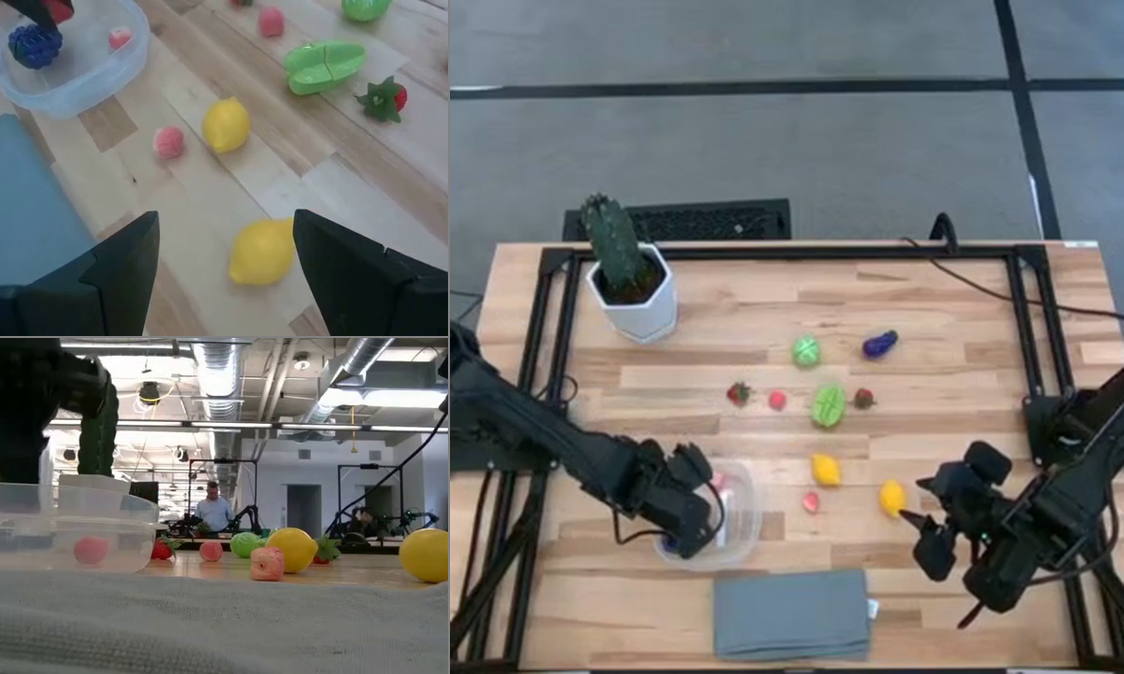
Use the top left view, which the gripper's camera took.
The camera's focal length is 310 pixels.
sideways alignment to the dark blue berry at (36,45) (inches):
left by 7.8
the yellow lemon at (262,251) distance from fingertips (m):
0.116
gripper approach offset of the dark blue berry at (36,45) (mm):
281
